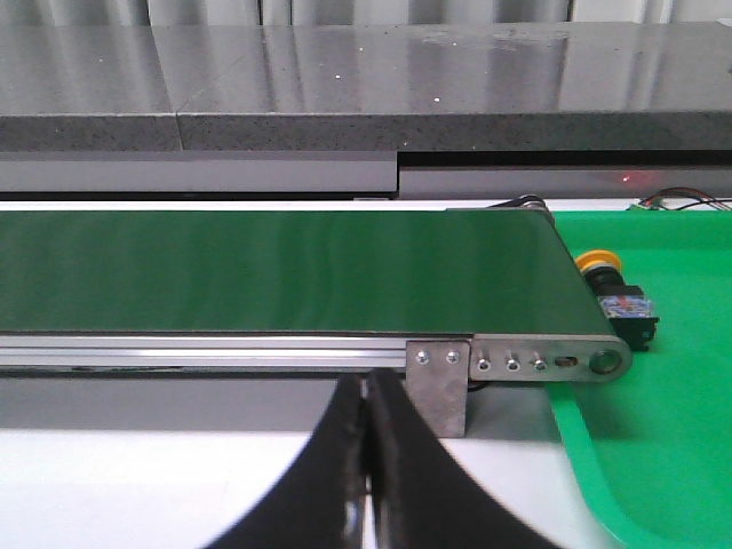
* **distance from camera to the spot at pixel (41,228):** 404 millimetres
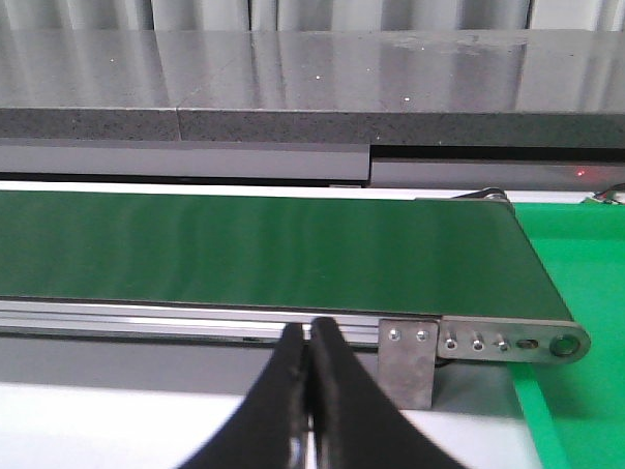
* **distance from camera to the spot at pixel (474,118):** 548 millimetres
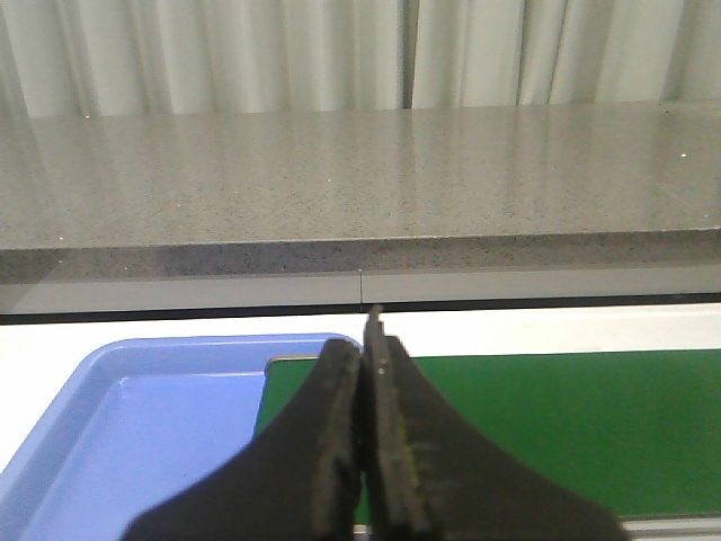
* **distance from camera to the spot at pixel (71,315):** 637 millimetres
